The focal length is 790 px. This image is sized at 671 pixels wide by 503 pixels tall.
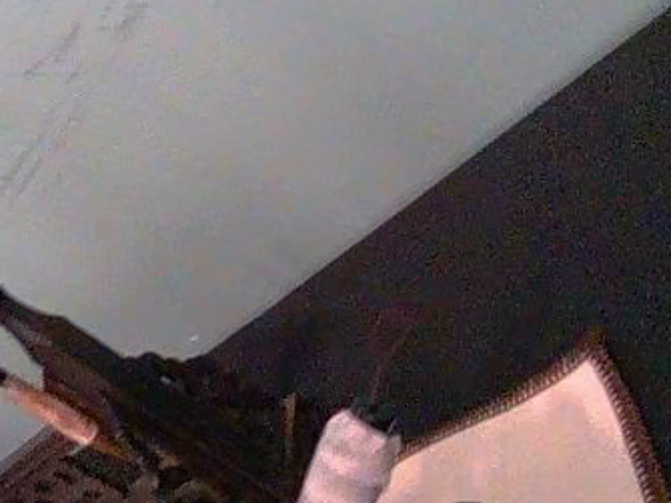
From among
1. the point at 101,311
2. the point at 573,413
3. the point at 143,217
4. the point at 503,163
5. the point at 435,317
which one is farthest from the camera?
the point at 101,311

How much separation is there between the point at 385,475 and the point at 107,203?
0.315 metres

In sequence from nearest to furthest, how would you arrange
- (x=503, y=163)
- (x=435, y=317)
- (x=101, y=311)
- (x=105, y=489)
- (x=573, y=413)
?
1. (x=573, y=413)
2. (x=105, y=489)
3. (x=435, y=317)
4. (x=503, y=163)
5. (x=101, y=311)

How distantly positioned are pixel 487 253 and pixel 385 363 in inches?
2.53

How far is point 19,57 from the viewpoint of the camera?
14.53 inches

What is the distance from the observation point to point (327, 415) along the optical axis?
1.177 feet

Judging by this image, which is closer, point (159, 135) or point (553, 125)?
point (553, 125)

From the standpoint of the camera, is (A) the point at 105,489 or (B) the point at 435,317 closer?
(A) the point at 105,489

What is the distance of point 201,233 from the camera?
0.437 meters

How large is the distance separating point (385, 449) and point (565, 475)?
0.120 m

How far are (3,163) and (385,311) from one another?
217mm

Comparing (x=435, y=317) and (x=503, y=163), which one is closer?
(x=435, y=317)

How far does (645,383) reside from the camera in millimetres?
249

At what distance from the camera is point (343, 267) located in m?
0.428

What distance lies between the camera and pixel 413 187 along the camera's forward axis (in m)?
0.417

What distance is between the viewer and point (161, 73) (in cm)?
37.6

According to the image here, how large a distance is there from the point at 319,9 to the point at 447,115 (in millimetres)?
82

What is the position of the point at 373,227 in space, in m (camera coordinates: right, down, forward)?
(0.020, -0.013, 0.433)

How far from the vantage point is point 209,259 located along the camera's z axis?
44.9 cm

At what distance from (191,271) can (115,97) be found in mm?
116

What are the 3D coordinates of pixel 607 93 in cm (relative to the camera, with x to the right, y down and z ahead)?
(11.4, -6.7, 34.7)

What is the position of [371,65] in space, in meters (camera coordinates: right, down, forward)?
(0.016, -0.087, 0.375)

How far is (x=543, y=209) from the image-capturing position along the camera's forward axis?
33.4 cm
